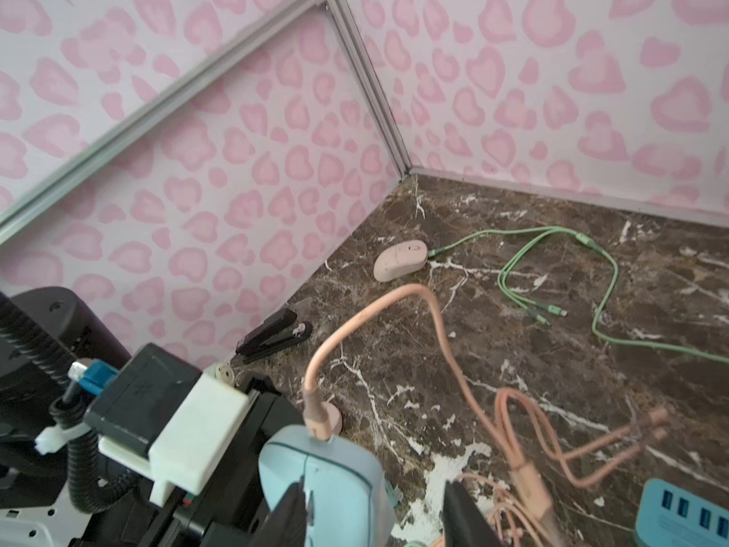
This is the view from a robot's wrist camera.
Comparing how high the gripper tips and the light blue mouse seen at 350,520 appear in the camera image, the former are higher.
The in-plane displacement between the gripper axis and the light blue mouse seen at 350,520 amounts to 0.4 inches to the left and 2.2 inches down.
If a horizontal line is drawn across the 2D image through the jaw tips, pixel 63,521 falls below it.
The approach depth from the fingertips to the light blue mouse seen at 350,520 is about 0.6 inches.
